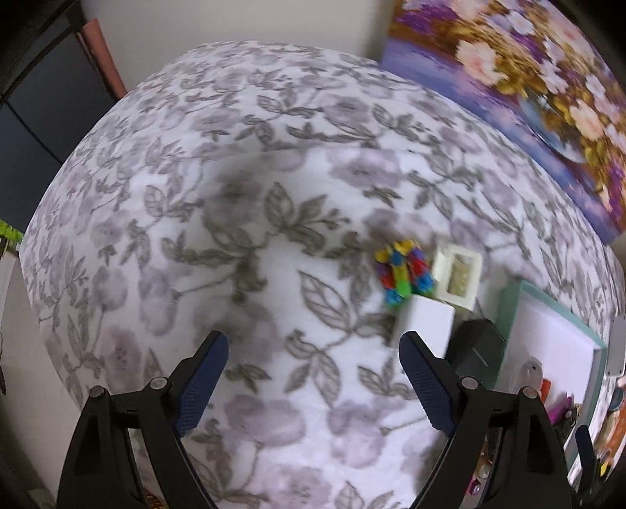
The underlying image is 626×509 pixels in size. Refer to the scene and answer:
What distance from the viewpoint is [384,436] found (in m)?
0.15

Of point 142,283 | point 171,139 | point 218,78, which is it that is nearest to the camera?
point 142,283

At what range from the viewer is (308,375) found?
168 mm

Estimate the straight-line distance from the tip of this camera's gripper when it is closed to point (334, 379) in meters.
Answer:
0.06

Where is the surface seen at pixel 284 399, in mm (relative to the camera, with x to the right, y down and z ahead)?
(-21, 99, 162)

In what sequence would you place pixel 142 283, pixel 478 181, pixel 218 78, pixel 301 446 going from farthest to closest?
pixel 218 78, pixel 478 181, pixel 142 283, pixel 301 446

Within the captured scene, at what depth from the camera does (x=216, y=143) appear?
9.26 inches

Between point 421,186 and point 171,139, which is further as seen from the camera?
point 171,139

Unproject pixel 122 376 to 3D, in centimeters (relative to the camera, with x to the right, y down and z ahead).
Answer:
(-18.5, 10.4, 16.2)

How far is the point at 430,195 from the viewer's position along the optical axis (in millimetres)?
211

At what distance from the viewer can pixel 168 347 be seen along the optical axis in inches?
6.79

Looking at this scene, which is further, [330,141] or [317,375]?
[330,141]

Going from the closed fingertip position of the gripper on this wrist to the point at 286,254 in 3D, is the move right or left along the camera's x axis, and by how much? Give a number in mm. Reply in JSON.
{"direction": "left", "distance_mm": 20}

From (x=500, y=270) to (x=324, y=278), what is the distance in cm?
18.2

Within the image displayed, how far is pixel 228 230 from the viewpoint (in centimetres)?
20.2

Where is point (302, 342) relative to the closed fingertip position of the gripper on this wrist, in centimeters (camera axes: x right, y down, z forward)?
(-0.7, 2.1, 4.5)

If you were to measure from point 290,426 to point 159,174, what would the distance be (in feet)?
0.95

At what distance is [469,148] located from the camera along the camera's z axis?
0.23 meters

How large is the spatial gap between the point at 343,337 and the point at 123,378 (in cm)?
21.4

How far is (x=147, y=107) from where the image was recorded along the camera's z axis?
27.9 centimetres

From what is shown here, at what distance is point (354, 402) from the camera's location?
0.531 feet

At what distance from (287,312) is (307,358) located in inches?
1.54

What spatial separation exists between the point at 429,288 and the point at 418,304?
14 mm

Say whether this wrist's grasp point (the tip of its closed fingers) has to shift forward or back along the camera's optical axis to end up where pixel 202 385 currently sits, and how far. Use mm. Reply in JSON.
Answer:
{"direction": "back", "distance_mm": 50}

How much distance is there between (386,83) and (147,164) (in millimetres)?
358

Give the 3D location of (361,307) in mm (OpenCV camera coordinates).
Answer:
(38, 30, 183)

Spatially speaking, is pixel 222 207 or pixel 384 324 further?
pixel 222 207
